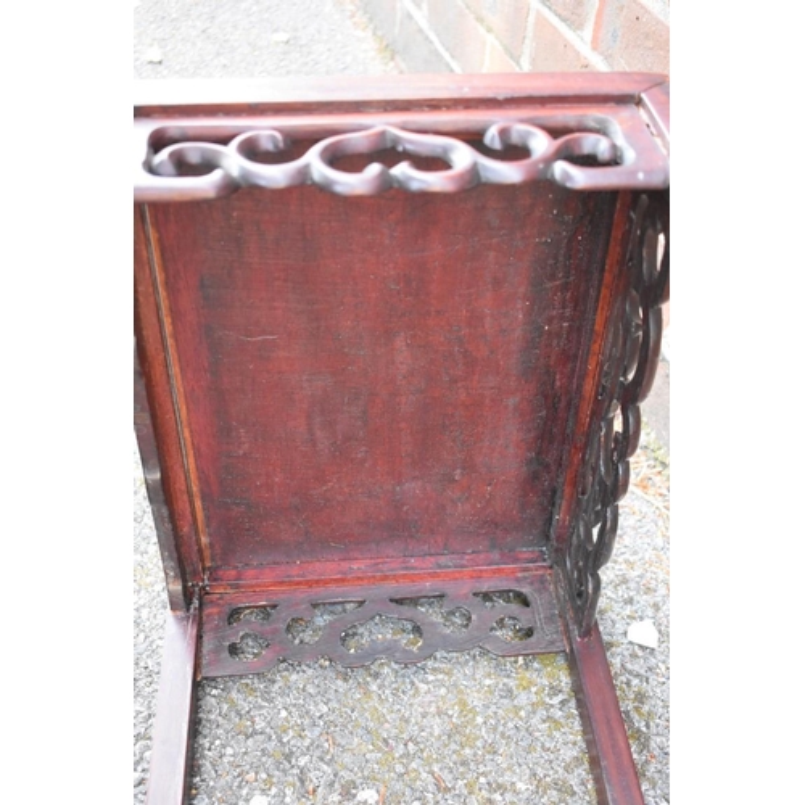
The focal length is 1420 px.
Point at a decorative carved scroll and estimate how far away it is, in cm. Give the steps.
Pixel: (377, 174)
Endpoints: (145, 165), (619, 155)
Span in the image = sqrt((619 - 145)**2 + (165 - 155)**2) = 474 px
True span ~ 29.0 cm
Depth = focal length * true span / span in the image = 1420 * 29.0 / 474 = 86.9 cm
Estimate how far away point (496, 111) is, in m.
0.921
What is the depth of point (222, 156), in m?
0.872
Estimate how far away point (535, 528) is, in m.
1.211
